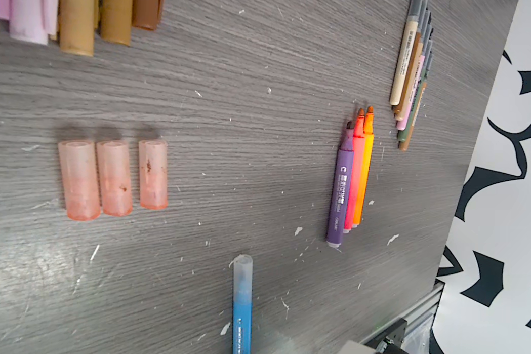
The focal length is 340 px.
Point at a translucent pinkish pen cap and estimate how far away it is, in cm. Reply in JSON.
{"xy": [77, 154], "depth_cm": 16.1}
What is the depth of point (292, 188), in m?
0.300
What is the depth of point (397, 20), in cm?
34.8
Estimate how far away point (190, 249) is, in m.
0.238
